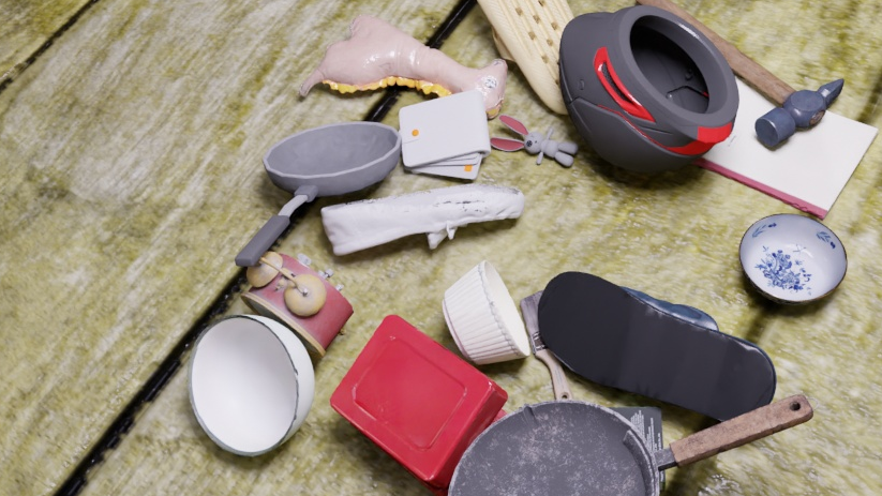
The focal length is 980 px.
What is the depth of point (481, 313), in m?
1.056
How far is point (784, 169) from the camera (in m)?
1.212
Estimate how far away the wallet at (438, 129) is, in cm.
126.7
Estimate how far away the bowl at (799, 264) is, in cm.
109.4
